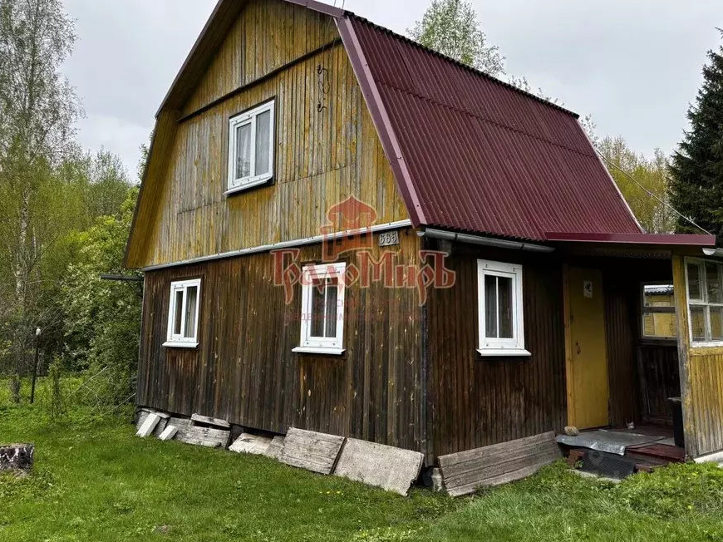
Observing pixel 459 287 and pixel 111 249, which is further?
pixel 111 249

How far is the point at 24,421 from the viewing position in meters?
11.1

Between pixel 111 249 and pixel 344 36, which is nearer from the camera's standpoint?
pixel 344 36

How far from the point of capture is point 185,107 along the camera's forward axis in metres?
10.6

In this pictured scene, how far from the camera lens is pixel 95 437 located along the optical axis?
31.5ft

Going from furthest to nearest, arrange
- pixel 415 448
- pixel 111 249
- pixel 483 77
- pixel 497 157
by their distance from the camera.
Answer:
1. pixel 111 249
2. pixel 483 77
3. pixel 497 157
4. pixel 415 448

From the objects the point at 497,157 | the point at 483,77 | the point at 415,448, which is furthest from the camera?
the point at 483,77

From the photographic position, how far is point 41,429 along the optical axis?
33.2ft

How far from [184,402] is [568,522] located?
22.8 ft

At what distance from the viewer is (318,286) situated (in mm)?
7474

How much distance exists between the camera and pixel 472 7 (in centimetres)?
2155

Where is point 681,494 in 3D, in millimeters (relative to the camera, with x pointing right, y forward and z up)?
(2885, 5141, -2011)

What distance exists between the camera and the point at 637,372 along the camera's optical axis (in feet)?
29.1

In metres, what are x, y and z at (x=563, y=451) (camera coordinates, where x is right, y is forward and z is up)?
(2.56, 7.22, -2.28)

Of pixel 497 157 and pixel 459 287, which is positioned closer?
pixel 459 287

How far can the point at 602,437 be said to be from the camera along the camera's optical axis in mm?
7126

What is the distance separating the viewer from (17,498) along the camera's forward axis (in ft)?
19.2

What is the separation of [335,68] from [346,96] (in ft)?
1.59

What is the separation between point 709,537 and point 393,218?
404 centimetres

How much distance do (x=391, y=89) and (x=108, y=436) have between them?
732 centimetres

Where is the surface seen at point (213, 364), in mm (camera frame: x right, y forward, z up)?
(-2372, 9280, -1493)

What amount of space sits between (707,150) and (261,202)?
56.8 ft

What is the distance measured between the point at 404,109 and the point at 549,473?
180 inches
